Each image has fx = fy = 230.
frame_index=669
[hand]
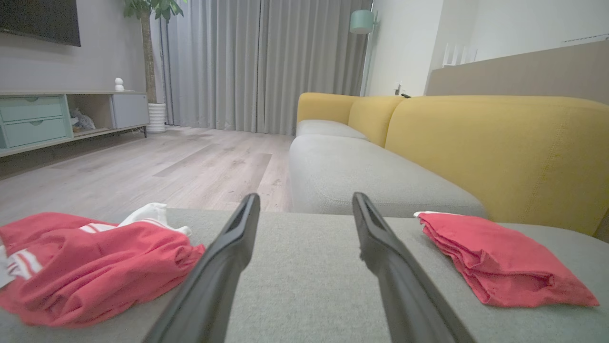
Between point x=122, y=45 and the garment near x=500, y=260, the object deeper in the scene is point x=122, y=45.
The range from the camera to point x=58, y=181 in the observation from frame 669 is 1.33 m.
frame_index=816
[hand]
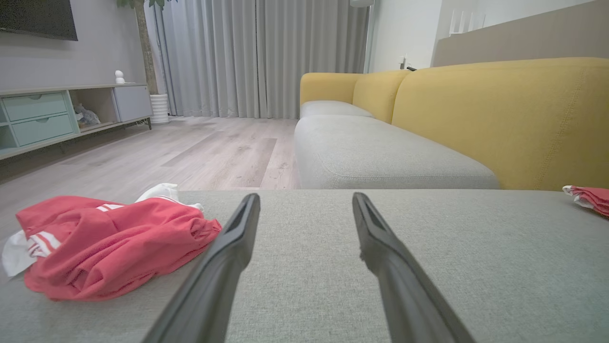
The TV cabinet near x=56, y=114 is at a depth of 1.52 m.
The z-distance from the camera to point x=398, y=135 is 1.00 m.
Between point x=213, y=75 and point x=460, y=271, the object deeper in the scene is point x=213, y=75.
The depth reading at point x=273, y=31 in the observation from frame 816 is 3.18 m.
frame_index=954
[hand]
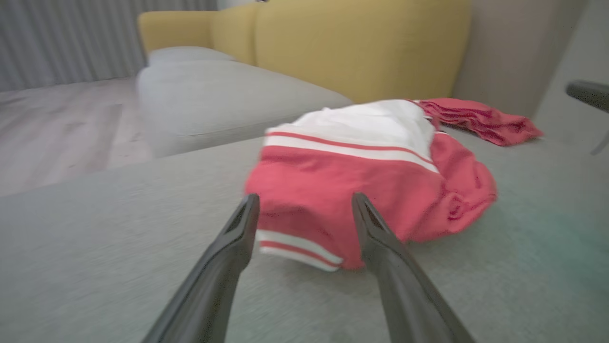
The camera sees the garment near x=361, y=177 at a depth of 0.15 m.
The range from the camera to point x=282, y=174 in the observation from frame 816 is 1.50 m.
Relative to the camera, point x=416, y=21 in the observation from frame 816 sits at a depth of 1.88 m.
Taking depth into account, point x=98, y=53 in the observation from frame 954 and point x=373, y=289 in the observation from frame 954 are 3.66 m apart.
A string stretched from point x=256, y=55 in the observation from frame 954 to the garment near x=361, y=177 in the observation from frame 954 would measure 1.57 m.
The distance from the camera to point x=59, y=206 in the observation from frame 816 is 0.27 m.
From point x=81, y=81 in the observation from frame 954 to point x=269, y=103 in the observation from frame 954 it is 3.25 m.
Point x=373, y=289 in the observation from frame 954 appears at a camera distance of 0.15 m.
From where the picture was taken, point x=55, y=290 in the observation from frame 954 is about 0.14 m away.
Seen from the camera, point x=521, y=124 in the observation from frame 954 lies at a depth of 0.38 m.
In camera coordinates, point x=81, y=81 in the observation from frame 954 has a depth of 2.52 m.
